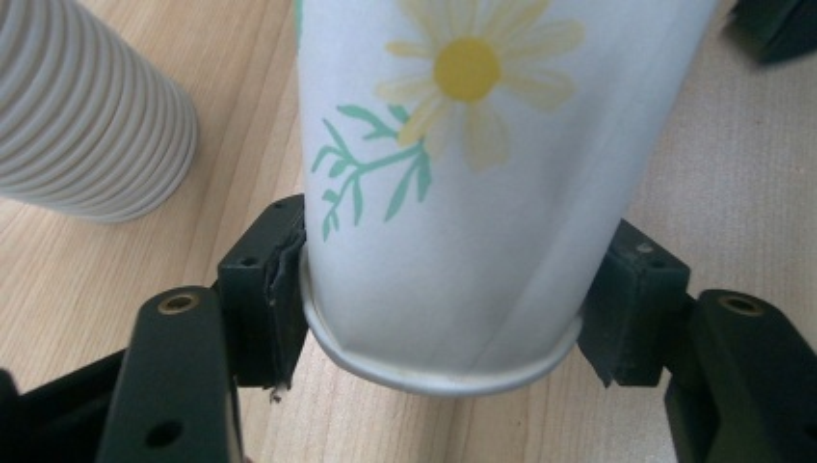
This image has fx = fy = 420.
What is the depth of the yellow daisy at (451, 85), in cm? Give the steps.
Actual span ≈ 1.8 cm
Edges: (380, 85), (573, 85)
Span in the image = 573 - 380 = 193 px
Distance from the camera = focal length · actual span / span in the image = 420 · 1.8 / 193 = 3.9 cm
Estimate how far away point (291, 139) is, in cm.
17.6
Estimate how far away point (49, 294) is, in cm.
17.8
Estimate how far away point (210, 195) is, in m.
0.176
